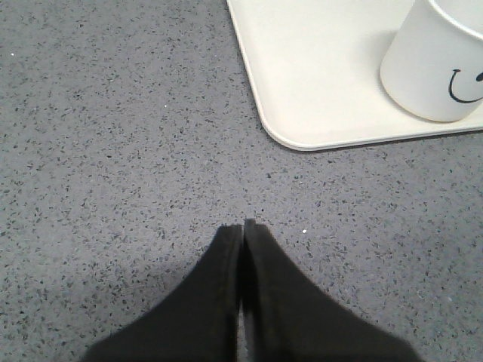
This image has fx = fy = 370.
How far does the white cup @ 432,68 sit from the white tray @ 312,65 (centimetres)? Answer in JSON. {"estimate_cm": 9.9}
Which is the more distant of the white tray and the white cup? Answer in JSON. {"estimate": "white tray"}
